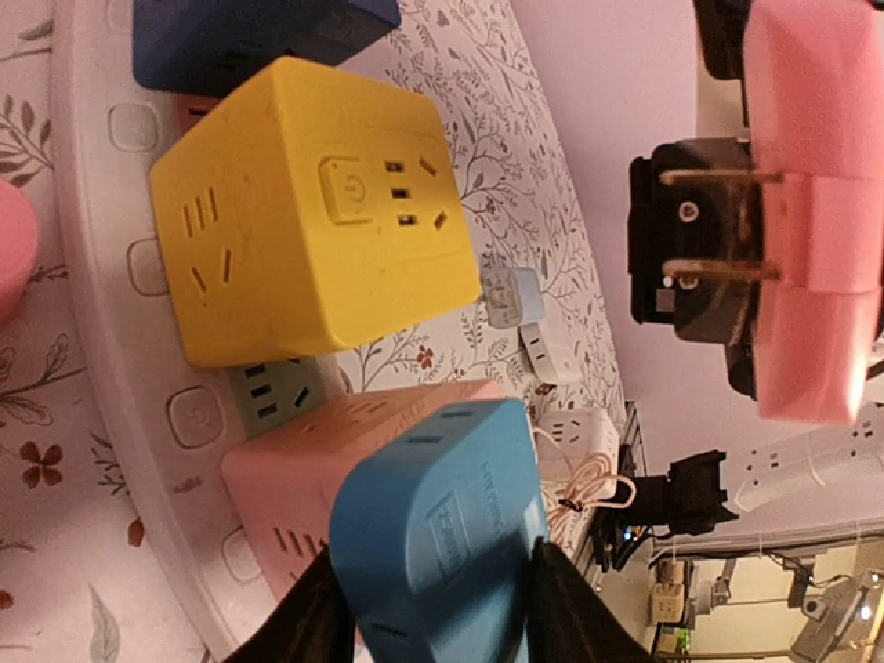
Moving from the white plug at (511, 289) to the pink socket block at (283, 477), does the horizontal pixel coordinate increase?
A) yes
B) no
B)
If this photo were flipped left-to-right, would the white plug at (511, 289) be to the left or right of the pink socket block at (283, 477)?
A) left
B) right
A)
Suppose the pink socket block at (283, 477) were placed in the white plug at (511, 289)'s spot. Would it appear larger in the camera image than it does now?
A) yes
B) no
B)
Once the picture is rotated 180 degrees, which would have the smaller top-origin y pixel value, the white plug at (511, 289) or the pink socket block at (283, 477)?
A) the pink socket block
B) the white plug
A)
